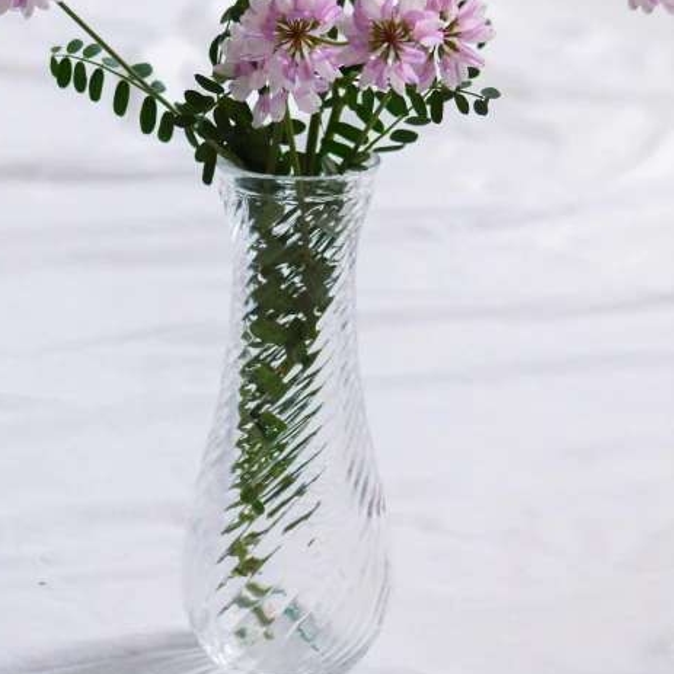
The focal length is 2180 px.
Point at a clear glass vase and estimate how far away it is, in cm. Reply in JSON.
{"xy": [290, 446], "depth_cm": 69.0}
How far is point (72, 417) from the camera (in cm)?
89.9
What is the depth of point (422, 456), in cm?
88.5
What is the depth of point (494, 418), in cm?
91.9
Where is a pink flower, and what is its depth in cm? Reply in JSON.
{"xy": [283, 48], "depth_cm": 58.3}
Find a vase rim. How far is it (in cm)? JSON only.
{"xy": [297, 179], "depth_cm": 64.8}
